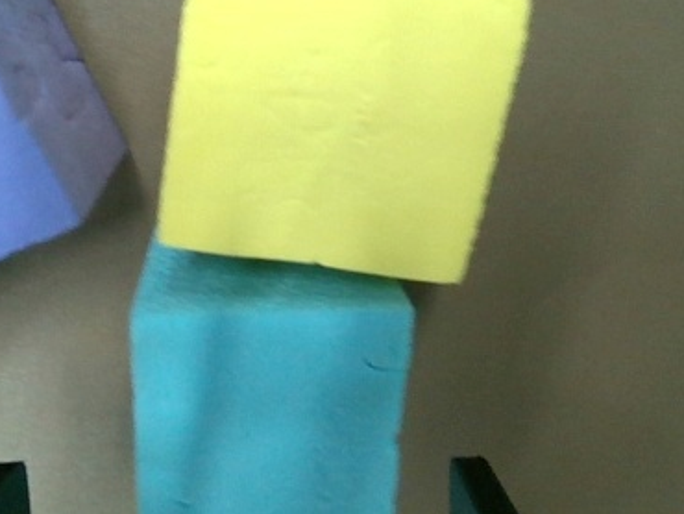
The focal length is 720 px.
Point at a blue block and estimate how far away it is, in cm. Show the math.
Location: (270, 402)
Edge pixels: (131, 393), (402, 421)
Size in the image = √((402 - 131)² + (421 - 393)²) = 272 px
Real size ≈ 5.5 cm
Distance = focal length × real size / size in the image = 720 × 5.5 / 272 = 14.6 cm
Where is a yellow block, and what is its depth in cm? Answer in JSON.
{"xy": [341, 106], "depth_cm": 13.3}
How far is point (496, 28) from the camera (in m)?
0.131
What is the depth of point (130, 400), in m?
0.216
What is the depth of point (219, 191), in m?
0.138
